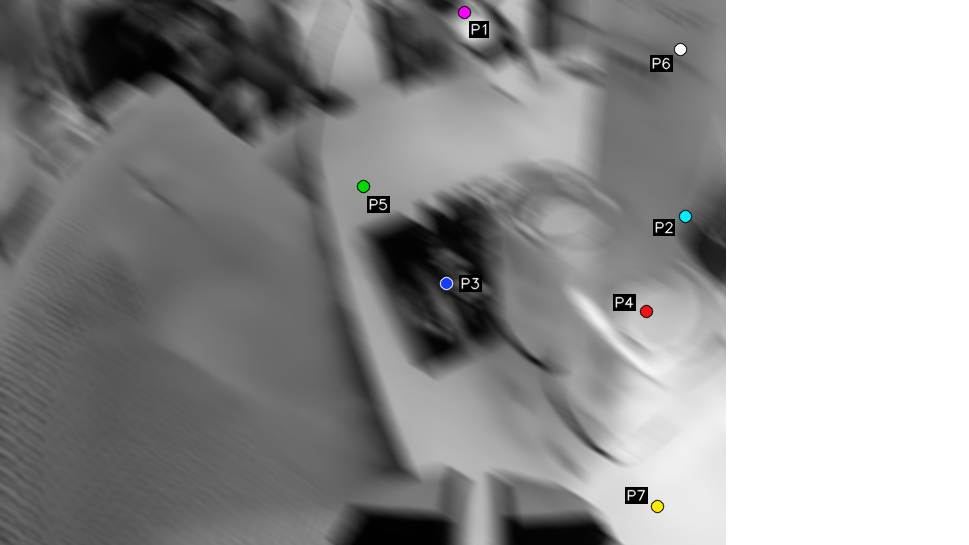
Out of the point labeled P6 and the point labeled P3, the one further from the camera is the point labeled P3.
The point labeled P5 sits 12.5 in from the camera.
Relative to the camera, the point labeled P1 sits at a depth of 10.4 in.
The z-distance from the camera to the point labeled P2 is 2.7 in.
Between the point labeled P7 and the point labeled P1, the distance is 13.9 in.
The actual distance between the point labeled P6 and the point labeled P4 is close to 2.4 in.
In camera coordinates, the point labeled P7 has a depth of 4.3 in.
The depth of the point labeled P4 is 2.2 in.
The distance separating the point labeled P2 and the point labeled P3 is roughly 6.2 in.
